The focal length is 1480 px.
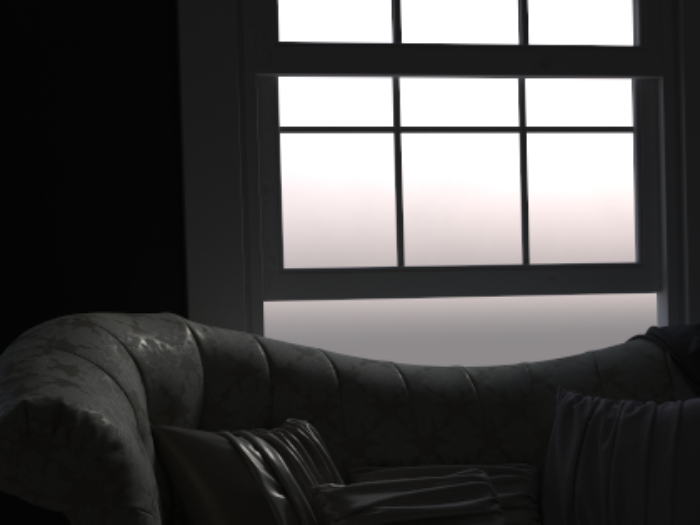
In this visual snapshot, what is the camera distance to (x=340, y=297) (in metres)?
4.82

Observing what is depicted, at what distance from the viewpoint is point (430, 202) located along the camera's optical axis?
16.1ft

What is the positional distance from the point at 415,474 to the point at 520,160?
4.47 ft

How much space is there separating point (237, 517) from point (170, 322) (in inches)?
26.6

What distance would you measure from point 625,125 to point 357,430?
1.59 m

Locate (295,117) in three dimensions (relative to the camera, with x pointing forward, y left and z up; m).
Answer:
(4.86, 0.17, 0.47)

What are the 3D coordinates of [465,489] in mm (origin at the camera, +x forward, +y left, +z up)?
(3818, -303, -591)

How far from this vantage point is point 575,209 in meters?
5.00

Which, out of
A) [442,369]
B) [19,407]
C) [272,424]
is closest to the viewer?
[19,407]

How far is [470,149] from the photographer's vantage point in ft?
16.2

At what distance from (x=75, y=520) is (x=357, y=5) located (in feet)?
7.62

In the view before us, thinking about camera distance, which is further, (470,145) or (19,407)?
(470,145)

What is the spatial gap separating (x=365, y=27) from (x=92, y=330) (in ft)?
5.33

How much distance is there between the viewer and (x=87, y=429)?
3.10 meters

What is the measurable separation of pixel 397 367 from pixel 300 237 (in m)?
0.70

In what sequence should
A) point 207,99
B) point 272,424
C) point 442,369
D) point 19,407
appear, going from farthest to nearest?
point 207,99 → point 442,369 → point 272,424 → point 19,407

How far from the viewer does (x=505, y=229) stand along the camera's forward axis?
4.96m

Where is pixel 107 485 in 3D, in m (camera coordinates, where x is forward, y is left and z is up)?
(3.09, 0.51, -0.47)

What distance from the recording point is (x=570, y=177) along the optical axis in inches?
197

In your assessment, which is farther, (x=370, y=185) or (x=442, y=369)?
(x=370, y=185)

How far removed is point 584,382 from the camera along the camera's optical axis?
4.34m

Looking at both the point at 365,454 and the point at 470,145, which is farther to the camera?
the point at 470,145

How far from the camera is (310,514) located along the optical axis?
12.1 ft
